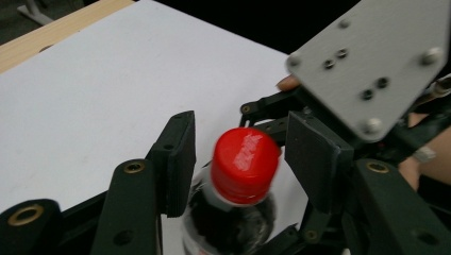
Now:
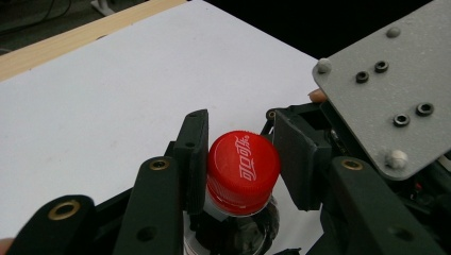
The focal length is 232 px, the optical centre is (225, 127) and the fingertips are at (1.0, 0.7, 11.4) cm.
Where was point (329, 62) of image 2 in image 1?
[299, 54]
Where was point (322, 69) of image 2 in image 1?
[294, 61]
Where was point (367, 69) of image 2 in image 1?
[331, 57]
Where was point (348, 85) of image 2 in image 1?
[319, 72]
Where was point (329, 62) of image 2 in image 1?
[299, 54]
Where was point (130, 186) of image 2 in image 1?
[104, 190]
